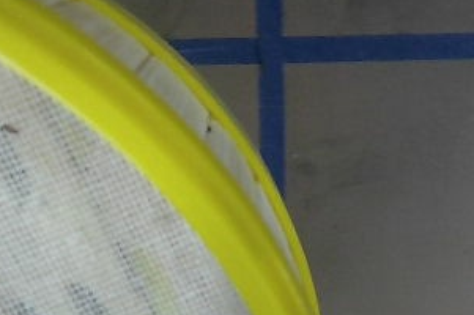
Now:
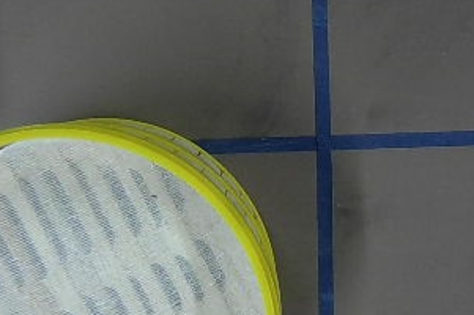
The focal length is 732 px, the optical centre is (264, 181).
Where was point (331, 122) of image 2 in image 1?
[283, 13]
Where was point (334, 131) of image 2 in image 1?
[289, 30]
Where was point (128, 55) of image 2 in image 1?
out of view
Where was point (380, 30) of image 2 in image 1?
out of view
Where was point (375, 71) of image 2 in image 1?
out of view
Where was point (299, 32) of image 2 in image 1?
out of view
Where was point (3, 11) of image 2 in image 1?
out of view
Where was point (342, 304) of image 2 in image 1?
hidden
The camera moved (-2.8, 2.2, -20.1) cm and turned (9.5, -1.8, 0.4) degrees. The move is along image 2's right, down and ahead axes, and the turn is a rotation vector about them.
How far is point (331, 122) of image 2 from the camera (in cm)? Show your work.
Same point in image 1: (283, 13)
Lens distortion: small
Corrected for the turn = (283, 13) rotated by (-9.5, 1.8, -0.4) degrees = (305, 137)
Shift in x = 305 - 331 = -26 px
Pixels from centre = 305 - 264 = 41 px
Depth = (focal length · move right - pixels from centre · move ahead) / shift = (732 · (-2.8) - 41 · (-20.1)) / (-26) = (-2049.6 - (-824.1)) / (-26) = -1225.5 / (-26) = 47.1 cm
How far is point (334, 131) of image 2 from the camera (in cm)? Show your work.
Same point in image 1: (289, 30)
Lens distortion: small
Corrected for the turn = (289, 30) rotated by (-9.5, 1.8, -0.4) degrees = (311, 153)
Shift in x = 311 - 334 = -23 px
Pixels from centre = 311 - 264 = 47 px
Depth = (focal length · move right - pixels from centre · move ahead) / shift = (732 · (-2.8) - 47 · (-20.1)) / (-23) = (-2049.6 - (-944.7)) / (-23) = -1104.9 / (-23) = 48.0 cm
